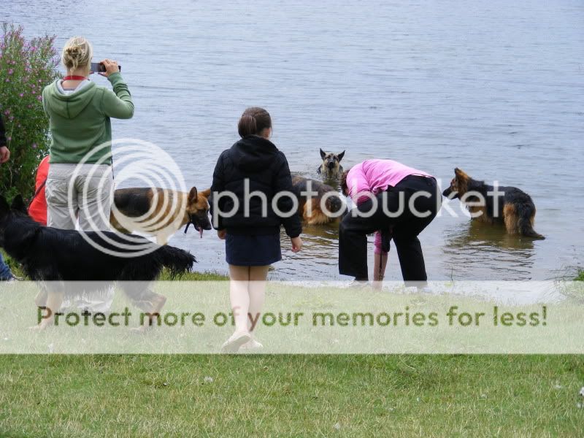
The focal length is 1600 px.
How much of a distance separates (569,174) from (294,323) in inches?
874

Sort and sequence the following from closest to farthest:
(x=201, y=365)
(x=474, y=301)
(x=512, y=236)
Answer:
(x=201, y=365) < (x=474, y=301) < (x=512, y=236)

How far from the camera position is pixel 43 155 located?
1995cm

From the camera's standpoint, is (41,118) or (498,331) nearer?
(498,331)

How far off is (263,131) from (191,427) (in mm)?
2827

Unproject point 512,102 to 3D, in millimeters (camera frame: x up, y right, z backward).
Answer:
(3792, 7169, -52062)

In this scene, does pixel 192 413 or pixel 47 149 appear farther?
pixel 47 149

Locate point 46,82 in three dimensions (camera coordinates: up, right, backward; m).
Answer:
(1.71, -3.07, -19.95)

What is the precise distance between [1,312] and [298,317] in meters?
2.42

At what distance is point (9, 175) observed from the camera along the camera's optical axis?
19.5 m

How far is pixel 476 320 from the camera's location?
13.6 meters

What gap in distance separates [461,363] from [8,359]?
10.4 ft

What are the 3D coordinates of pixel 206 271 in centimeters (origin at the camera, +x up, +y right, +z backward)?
(-64, -104, -1945)

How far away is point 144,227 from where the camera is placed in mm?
20984

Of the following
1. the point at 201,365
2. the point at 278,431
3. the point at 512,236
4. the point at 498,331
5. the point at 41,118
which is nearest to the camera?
the point at 278,431

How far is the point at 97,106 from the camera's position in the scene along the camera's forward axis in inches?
451

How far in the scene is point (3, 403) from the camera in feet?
30.5

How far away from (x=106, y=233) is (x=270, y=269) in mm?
8638

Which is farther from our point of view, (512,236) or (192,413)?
(512,236)

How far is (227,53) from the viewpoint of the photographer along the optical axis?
7056cm

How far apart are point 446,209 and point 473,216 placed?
4.49 feet

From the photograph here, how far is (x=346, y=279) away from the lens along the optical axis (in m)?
19.0

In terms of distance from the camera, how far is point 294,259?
21.2 meters
